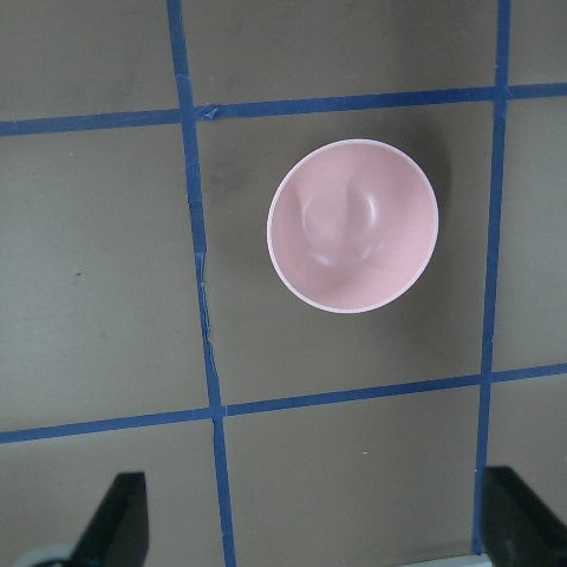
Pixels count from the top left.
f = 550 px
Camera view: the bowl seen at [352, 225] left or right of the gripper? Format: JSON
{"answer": "right"}
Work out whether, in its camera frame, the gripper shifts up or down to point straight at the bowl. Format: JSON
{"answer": "up"}
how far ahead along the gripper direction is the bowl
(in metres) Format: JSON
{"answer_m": 0.272}
